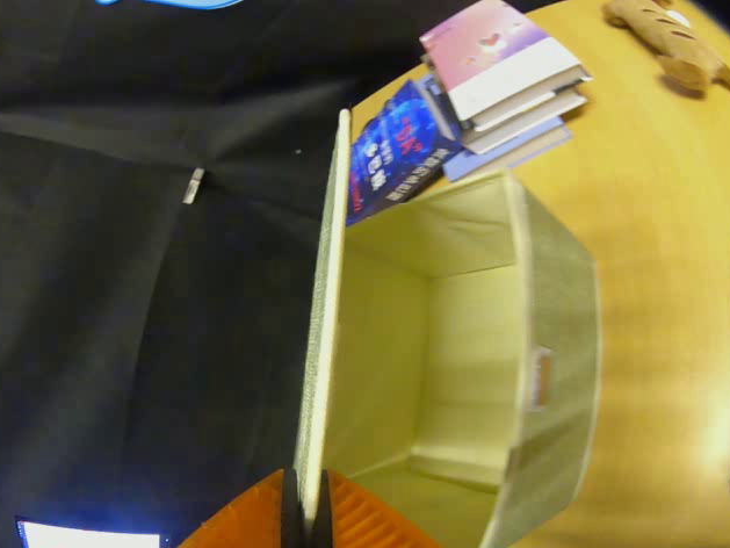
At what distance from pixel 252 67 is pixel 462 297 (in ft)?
2.291

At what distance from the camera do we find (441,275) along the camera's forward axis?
0.452 m

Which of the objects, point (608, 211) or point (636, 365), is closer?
point (636, 365)

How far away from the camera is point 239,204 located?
1.010m

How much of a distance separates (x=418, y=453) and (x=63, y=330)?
774 mm

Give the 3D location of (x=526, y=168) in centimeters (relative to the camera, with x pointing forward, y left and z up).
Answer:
(42.2, -19.8, 15.0)

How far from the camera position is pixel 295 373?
3.142 ft

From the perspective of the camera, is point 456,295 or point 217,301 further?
point 217,301

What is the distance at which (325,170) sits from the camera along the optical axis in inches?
42.00

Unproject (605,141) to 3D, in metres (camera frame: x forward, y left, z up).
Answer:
(0.339, -0.272, 0.178)

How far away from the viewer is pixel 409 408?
409mm

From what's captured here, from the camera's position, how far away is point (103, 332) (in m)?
0.696

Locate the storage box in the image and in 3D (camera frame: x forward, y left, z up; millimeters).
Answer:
(555, 353), at (213, -121, -52)

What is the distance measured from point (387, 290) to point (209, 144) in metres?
0.793

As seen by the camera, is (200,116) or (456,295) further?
(200,116)

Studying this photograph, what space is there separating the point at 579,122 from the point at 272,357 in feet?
2.886

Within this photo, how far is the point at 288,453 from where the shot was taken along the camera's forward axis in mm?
873

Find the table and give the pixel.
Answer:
(672, 238)

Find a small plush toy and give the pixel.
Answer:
(672, 40)

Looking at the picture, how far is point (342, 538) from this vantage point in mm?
82
